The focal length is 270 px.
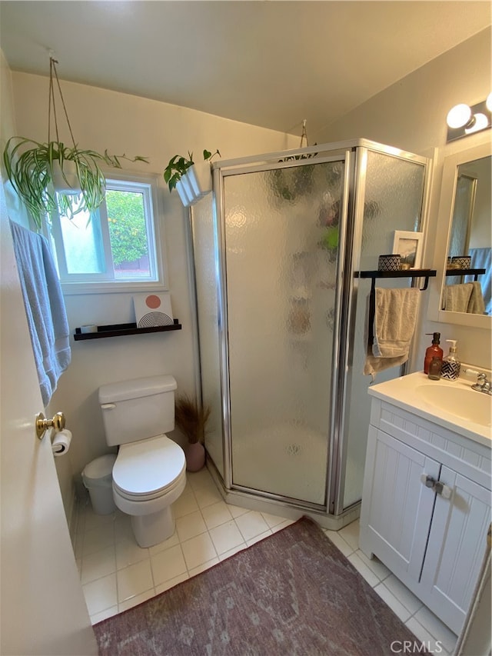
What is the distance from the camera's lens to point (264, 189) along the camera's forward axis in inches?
55.9

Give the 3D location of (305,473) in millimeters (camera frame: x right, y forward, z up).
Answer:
(356, 1641, -869)

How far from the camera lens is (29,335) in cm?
81

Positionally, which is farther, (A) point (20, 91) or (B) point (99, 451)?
(B) point (99, 451)

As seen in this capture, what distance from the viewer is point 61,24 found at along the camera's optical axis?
3.62 ft

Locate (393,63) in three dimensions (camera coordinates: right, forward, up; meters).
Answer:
(0.72, 1.34, 1.29)

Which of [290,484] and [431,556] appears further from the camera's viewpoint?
[290,484]

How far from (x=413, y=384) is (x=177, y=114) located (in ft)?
6.69

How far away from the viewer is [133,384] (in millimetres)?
1734

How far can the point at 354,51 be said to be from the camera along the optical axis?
1.27 meters

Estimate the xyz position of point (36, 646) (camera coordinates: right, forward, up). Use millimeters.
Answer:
(-446, 584, -678)

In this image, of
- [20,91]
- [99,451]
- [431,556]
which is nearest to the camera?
[431,556]

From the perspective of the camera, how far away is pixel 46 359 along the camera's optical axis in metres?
1.06

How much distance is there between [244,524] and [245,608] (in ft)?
1.38

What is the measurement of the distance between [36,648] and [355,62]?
232cm

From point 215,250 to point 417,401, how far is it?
3.97ft

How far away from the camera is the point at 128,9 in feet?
3.43

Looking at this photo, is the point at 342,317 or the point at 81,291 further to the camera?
the point at 81,291

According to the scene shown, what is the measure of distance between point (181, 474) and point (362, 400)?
106cm

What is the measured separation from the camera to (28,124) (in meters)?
1.41

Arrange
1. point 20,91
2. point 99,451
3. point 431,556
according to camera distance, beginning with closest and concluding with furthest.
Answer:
point 431,556 → point 20,91 → point 99,451

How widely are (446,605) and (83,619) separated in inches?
52.0

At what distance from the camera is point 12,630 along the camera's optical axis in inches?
19.8
